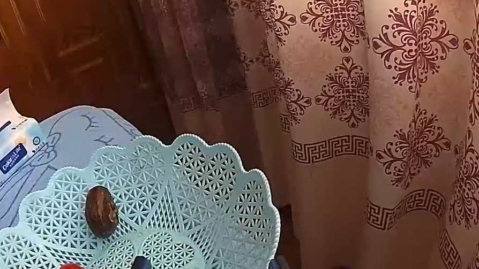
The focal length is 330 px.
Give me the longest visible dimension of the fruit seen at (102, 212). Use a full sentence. Tip to tip, the fruit seen at (102, 212) measures about 4.2 centimeters.
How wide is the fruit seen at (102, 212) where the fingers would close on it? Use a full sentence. The span of the fruit seen at (102, 212) from edge to edge is 2.8 centimeters.
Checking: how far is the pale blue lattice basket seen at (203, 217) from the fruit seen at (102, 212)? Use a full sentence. Measured point to point, the pale blue lattice basket seen at (203, 217) and the fruit seen at (102, 212) are 8.1 centimeters apart.
